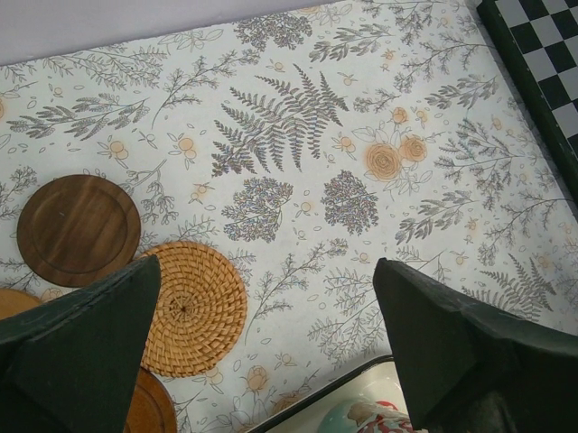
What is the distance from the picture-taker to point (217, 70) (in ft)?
1.197

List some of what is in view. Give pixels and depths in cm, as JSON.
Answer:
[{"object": "woven coaster", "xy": [191, 307], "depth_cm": 31.1}, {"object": "dark coaster", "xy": [79, 230], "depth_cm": 29.7}]

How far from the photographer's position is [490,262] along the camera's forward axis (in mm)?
411

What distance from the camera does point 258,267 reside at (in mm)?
339

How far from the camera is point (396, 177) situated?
1.307 ft

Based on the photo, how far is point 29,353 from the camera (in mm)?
67

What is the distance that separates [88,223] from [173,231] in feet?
0.217

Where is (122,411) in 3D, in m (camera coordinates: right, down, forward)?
(-0.049, 0.058, 0.111)

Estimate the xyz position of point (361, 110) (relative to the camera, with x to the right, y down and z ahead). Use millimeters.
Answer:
(74, -109, 402)

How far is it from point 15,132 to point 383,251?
0.336 m

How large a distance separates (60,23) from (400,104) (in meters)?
0.329

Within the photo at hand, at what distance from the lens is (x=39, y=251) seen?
11.25 inches

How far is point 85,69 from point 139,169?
100 mm

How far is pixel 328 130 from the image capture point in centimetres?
38.7

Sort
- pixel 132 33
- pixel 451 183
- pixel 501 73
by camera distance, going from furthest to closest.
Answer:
pixel 501 73, pixel 451 183, pixel 132 33

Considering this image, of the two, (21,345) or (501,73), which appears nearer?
(21,345)

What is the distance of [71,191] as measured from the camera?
301mm

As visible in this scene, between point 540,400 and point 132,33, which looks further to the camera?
point 132,33
